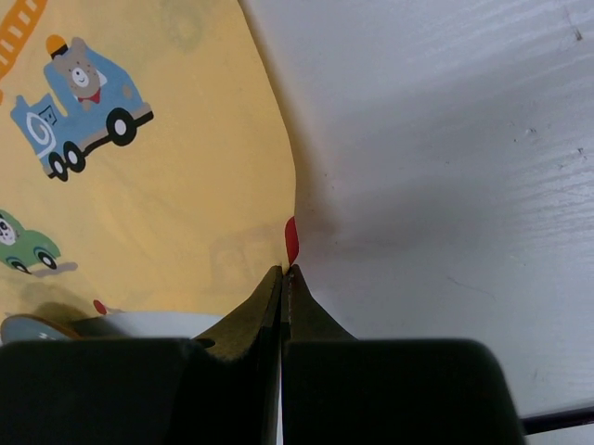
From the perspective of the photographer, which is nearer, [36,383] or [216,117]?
[36,383]

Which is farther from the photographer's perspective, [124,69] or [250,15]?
[124,69]

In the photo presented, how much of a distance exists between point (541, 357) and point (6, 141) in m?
0.31

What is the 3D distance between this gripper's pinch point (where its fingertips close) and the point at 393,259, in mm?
47

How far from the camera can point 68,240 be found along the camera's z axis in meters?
0.25

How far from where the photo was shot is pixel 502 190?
0.13 meters

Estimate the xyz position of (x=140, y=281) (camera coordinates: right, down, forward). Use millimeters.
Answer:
(-105, 37, 243)

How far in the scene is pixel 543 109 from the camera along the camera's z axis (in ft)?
0.37

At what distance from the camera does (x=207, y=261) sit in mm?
206

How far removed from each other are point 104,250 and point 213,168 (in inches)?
4.82

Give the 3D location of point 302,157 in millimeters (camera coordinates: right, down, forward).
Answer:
(1, -28, 153)

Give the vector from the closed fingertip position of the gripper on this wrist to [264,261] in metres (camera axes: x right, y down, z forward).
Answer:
(-0.013, 0.000, 0.039)

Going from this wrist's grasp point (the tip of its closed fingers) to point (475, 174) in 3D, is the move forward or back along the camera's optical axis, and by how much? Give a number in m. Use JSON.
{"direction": "back", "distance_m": 0.021}

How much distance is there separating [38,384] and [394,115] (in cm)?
12.6

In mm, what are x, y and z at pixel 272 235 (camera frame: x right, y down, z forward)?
(-13, 5, 177)

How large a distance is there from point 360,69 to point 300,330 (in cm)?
9.4

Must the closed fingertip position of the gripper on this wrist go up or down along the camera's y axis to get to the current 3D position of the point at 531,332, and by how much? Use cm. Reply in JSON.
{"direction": "down", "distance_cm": 2.4}

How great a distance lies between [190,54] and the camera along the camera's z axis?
0.15 metres

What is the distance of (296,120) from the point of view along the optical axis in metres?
0.15

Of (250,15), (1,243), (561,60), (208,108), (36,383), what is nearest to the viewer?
(36,383)

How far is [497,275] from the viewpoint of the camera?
0.14 meters

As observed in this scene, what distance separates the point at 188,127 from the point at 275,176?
46 mm

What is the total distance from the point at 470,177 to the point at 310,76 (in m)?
0.07

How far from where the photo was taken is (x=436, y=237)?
146mm

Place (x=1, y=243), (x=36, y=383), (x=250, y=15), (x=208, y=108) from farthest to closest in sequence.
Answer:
(x=1, y=243) → (x=208, y=108) → (x=250, y=15) → (x=36, y=383)

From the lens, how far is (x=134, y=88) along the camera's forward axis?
16.7cm

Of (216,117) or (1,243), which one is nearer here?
(216,117)
